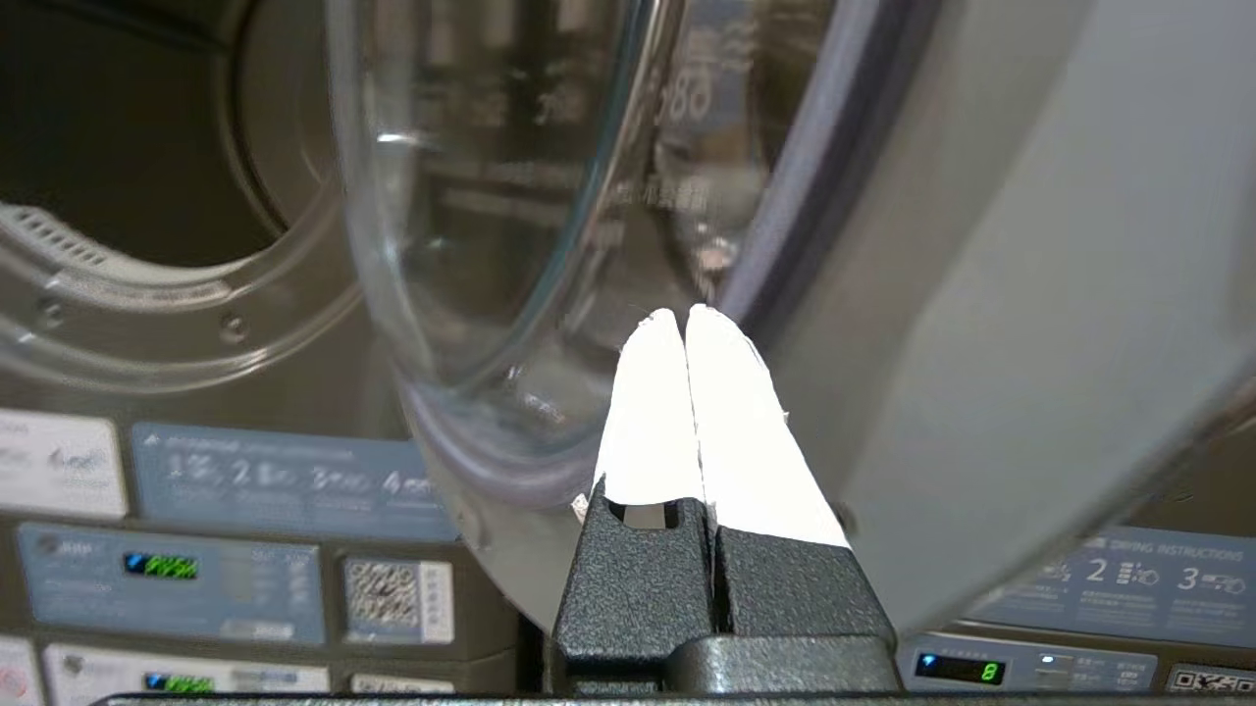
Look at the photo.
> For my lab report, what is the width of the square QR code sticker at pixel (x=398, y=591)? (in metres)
It measures about 0.098m.
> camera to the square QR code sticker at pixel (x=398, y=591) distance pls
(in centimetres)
Depth: 58.8cm.
